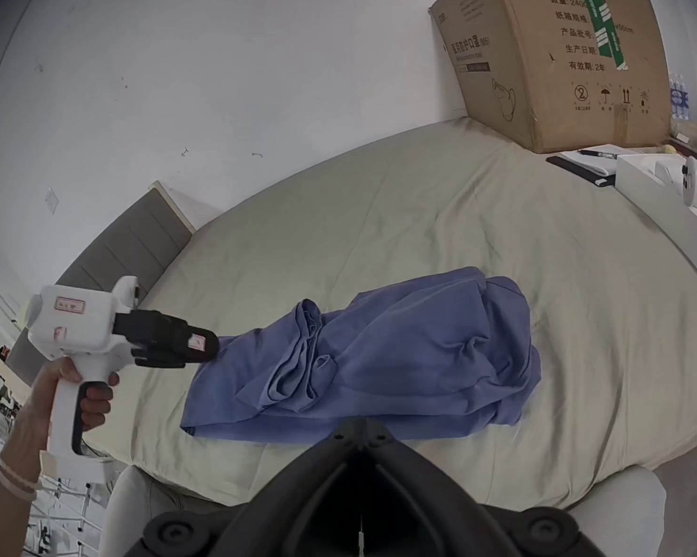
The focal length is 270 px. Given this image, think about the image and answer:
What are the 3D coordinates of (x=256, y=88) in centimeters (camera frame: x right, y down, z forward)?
(-39.1, -82.0, 93.0)

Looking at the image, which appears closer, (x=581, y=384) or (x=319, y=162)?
(x=581, y=384)

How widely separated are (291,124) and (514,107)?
0.87 m

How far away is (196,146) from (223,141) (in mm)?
154

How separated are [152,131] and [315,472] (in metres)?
1.61

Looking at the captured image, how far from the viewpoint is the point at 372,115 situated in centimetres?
99.9

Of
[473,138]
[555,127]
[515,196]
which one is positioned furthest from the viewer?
[473,138]

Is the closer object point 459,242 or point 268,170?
point 459,242

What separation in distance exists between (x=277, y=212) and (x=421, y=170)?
44.2 cm

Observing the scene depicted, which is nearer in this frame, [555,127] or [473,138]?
[555,127]

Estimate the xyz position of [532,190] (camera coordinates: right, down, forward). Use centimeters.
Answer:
(31.5, -16.2, 38.1)

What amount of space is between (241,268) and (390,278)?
15.52 inches

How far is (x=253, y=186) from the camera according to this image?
48.74 inches

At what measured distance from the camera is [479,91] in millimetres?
685

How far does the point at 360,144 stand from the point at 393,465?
1.20m

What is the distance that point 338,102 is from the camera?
3.186ft

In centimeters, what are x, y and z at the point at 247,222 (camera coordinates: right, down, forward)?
(-35.2, -20.0, 89.2)

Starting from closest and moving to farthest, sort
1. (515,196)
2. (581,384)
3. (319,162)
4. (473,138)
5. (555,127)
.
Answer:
(581,384) < (515,196) < (555,127) < (473,138) < (319,162)

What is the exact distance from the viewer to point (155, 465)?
268 mm

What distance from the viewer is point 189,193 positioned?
4.119 ft

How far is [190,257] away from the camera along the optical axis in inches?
37.53

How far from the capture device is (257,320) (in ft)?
1.37

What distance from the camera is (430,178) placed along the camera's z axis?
21.62 inches
